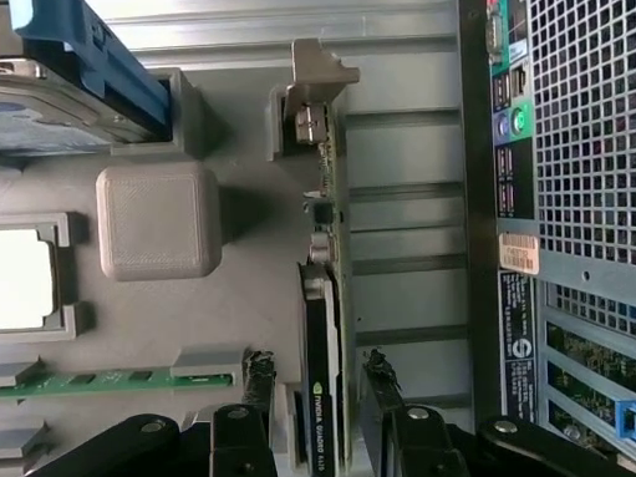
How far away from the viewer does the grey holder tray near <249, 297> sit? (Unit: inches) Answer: Roughly 10 inches
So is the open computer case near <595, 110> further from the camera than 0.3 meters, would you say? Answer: No
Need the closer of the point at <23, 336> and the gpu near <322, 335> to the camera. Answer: The gpu near <322, 335>
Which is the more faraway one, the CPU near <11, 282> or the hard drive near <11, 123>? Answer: The CPU
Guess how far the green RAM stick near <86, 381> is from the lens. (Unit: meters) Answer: Roughly 0.24 meters
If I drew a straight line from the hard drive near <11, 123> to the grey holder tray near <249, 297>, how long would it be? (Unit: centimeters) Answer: Roughly 14 centimeters
